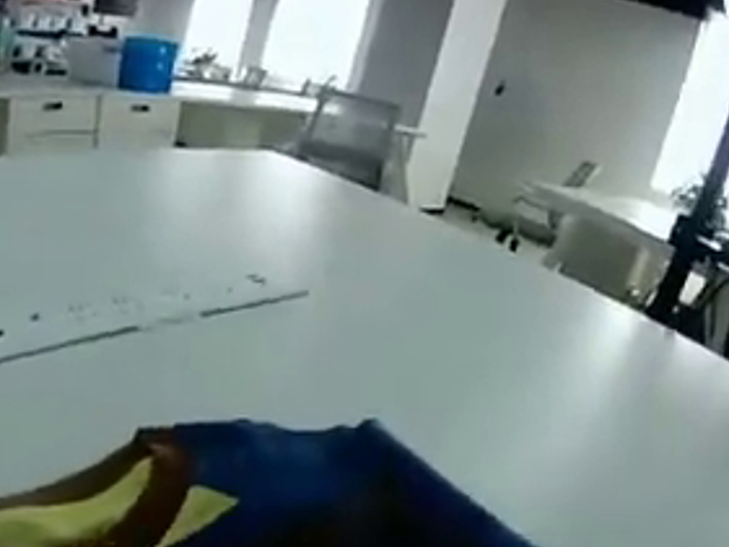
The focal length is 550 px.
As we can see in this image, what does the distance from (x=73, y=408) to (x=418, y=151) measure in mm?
4416

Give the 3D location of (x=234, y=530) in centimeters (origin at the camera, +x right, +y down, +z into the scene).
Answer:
(-5.8, 10.7, 21.1)

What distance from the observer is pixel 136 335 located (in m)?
0.351

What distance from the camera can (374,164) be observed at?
2.905m

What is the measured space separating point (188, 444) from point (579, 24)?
5.474m

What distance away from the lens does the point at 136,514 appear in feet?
0.658

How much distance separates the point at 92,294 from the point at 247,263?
6.50 inches

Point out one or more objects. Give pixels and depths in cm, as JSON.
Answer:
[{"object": "long white power strip", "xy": [131, 314], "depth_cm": 37.1}]

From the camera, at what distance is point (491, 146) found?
17.159ft

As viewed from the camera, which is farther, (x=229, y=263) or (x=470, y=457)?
(x=229, y=263)

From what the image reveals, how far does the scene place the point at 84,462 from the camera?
22.8cm

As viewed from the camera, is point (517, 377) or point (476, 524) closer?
point (476, 524)

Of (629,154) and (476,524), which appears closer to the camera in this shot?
(476,524)

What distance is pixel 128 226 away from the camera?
54.2 centimetres

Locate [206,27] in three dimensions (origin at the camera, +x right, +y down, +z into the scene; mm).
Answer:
(-2116, -3315, 6553)

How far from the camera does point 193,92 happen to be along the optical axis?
269.2 centimetres

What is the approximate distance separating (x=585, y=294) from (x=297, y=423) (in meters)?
0.545

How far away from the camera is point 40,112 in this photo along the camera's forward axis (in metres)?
1.867
